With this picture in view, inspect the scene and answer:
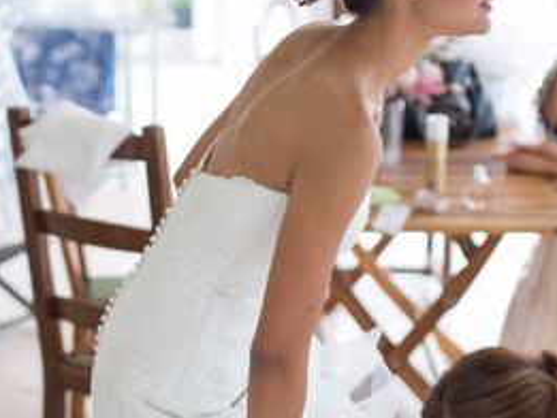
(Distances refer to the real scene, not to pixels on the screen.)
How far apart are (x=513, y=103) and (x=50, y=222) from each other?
1.92 m

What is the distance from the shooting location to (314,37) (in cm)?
230

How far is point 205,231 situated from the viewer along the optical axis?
2133mm

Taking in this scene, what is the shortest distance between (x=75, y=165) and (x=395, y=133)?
1181mm

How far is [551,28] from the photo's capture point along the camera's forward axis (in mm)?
6435

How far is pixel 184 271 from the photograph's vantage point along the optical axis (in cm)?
216

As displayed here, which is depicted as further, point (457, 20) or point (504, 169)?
point (504, 169)

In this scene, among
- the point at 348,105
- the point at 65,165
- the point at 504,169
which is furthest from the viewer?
the point at 504,169

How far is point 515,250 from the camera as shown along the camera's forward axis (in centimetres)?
632

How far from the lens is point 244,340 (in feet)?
7.22

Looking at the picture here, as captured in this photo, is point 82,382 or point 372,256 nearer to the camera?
point 82,382

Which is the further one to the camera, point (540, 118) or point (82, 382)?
point (540, 118)

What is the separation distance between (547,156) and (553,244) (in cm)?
27

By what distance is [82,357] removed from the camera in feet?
11.3

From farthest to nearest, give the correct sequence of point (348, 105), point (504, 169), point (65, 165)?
point (504, 169) → point (65, 165) → point (348, 105)

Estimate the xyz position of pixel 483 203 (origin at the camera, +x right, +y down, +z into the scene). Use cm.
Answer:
(50, -1, 369)

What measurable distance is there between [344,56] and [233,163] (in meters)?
0.22

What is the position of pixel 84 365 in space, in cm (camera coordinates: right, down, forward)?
(-45, 36, 338)

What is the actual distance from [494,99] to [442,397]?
2.36 meters

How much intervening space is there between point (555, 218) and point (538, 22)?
3050 millimetres

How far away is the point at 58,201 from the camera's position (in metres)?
3.49

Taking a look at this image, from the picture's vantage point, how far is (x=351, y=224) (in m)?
2.07

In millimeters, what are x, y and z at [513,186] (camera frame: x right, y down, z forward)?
(609, -57, 3904)
